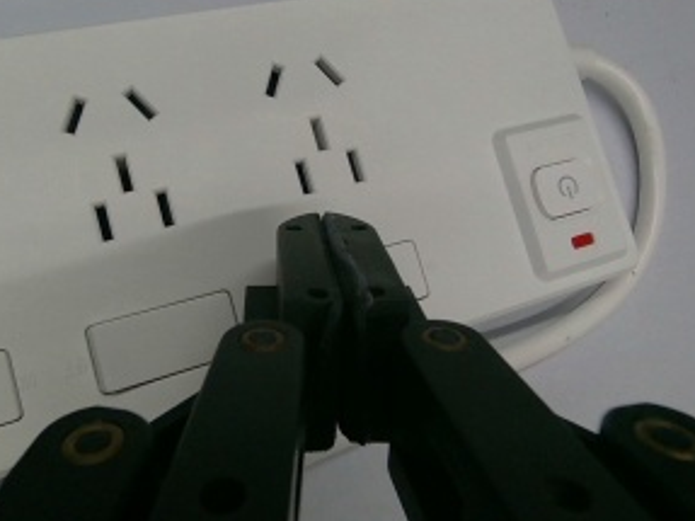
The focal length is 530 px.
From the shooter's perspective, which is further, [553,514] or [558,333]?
[558,333]

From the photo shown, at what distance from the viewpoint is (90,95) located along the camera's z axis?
0.104 meters

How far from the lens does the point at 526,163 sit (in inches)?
5.23

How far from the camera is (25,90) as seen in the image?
10.0 centimetres

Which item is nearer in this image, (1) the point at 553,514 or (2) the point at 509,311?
(1) the point at 553,514

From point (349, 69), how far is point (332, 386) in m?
0.077

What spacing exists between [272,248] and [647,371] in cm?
12.4

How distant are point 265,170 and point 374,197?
2.6 cm

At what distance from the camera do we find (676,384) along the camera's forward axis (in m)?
0.171

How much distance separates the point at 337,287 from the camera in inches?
3.27

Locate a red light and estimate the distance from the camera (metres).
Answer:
[582,241], 0.134 metres

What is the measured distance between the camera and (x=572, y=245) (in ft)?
0.438

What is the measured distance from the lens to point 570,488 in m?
0.055

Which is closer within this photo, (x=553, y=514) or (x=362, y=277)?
(x=553, y=514)

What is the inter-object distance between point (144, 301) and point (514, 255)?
0.085 metres

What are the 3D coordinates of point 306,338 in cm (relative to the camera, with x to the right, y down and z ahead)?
(-0.6, 1.2, 7.9)

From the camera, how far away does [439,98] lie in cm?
13.0

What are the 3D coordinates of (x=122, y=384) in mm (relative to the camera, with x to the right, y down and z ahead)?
(-44, 24, 98)
